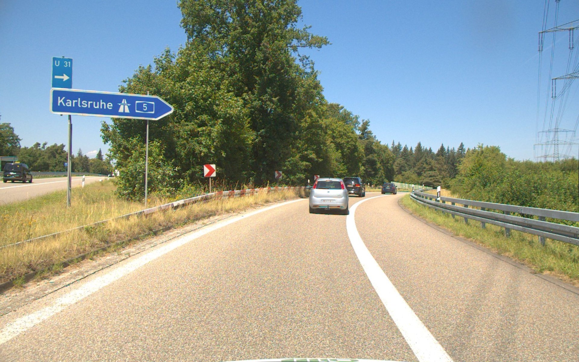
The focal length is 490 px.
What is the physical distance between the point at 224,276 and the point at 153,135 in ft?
50.5

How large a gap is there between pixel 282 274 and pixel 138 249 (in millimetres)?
3279

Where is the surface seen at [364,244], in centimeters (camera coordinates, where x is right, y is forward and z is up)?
(158, 1087, -142)

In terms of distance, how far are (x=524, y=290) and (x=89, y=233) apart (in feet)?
24.2

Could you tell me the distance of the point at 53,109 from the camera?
16.4 meters

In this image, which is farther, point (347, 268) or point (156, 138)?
point (156, 138)

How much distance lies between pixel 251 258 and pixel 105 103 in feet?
35.1

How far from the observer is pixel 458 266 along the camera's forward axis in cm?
858

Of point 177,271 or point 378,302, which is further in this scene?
point 177,271

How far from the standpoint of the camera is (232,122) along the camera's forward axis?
27339mm

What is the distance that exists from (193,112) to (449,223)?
49.1 feet

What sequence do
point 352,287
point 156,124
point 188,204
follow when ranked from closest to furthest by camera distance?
1. point 352,287
2. point 188,204
3. point 156,124

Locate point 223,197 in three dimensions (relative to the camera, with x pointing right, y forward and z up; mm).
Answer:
(-2695, 18408, -689)

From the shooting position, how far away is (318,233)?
12649 mm

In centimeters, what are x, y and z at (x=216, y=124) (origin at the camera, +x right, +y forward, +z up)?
(-434, 2732, 288)

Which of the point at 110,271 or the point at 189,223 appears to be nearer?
the point at 110,271

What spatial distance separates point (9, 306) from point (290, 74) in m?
29.0

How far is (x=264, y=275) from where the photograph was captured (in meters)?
7.27

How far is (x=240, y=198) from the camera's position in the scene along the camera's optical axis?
2245 cm

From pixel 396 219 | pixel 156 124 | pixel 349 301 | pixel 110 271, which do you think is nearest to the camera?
pixel 349 301

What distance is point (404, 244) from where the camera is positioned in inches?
445

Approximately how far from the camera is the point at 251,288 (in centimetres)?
634

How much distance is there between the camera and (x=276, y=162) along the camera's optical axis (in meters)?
37.6
